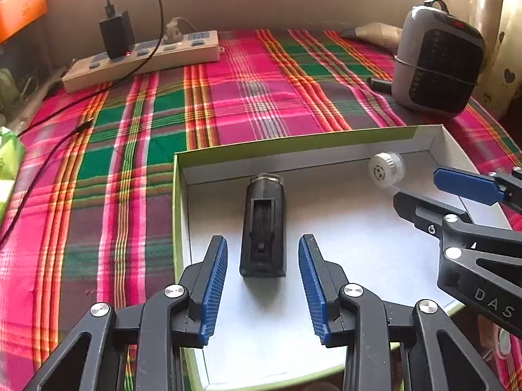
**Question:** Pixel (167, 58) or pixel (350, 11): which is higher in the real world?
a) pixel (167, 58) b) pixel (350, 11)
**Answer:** b)

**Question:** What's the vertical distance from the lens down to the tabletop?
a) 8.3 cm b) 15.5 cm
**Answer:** b)

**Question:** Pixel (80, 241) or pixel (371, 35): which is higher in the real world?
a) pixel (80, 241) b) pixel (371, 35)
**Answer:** b)

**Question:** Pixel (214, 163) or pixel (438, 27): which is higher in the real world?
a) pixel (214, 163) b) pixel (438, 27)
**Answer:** b)

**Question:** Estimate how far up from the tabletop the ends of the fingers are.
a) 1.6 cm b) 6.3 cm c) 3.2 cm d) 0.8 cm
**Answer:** c)

